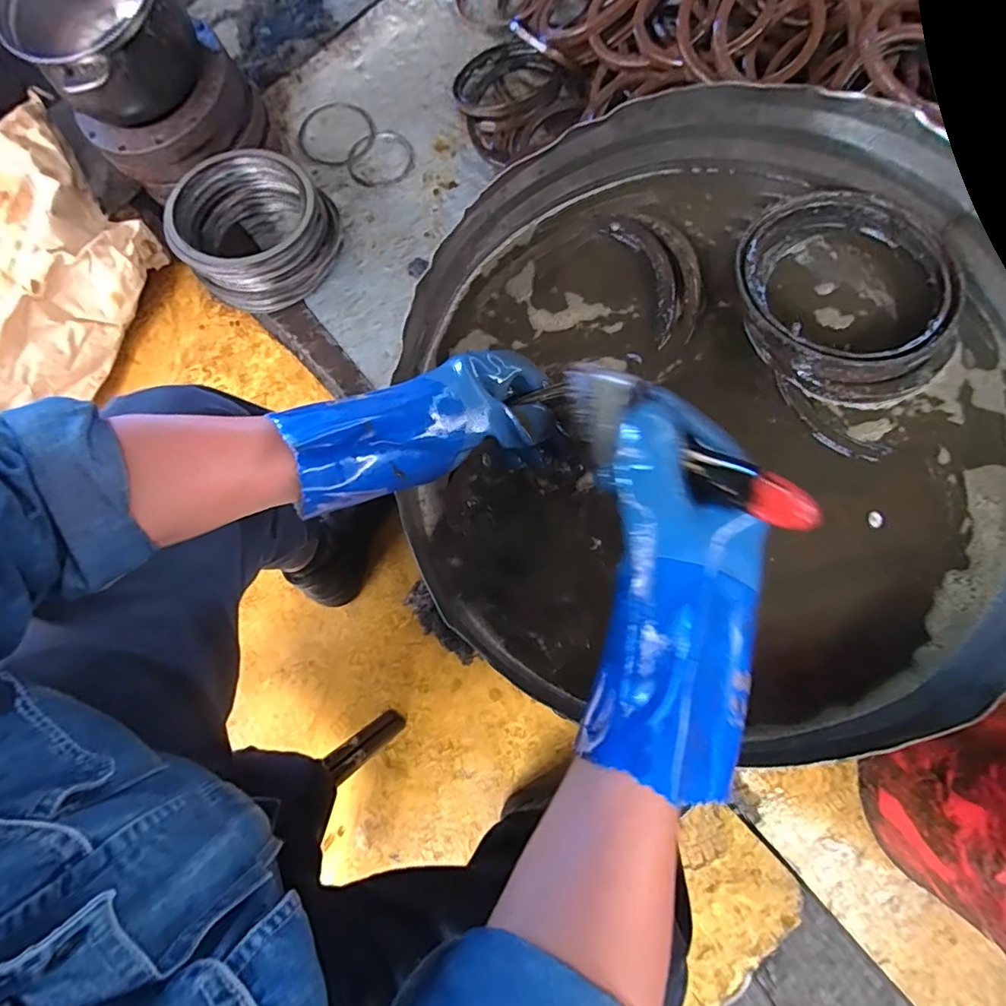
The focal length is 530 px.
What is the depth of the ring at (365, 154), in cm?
94.9
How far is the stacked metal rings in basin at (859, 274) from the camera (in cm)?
50.7
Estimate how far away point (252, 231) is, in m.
0.773
